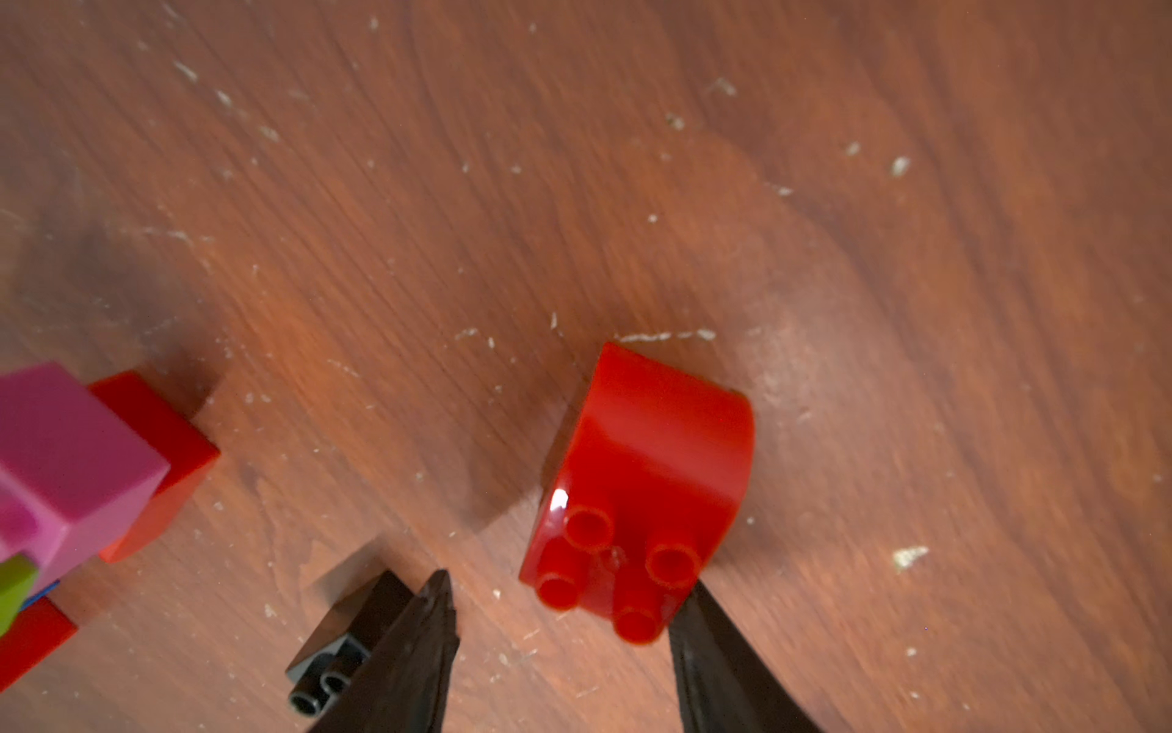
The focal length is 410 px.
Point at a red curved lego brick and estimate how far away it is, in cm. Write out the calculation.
Location: (641, 502)
Edges: (597, 613), (691, 376)
Apparent span = √((691 − 597)² + (613 − 376)²) = 255 px
Real span ≈ 5.0 cm
Distance from the camera = focal length × real span / apparent span = 410 × 5.0 / 255 = 8.0 cm
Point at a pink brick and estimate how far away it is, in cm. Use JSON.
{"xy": [83, 474], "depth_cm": 8.5}
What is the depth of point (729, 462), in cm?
7.3
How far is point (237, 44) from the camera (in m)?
0.081
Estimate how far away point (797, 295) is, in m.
0.079
